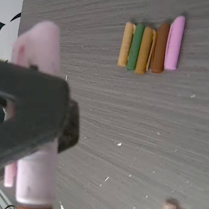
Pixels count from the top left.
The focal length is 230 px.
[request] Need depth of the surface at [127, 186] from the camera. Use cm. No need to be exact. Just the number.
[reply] 36
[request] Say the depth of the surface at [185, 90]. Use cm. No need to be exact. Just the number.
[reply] 33
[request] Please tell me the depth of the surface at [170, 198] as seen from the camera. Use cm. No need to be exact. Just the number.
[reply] 32
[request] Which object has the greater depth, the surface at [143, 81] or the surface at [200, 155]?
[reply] surface at [143, 81]
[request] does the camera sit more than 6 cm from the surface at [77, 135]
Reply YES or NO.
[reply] YES
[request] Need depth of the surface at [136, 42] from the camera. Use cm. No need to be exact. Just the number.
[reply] 37
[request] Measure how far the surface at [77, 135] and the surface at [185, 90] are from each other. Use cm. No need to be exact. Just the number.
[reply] 27
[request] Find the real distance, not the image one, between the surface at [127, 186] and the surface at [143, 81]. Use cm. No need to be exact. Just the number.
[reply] 15
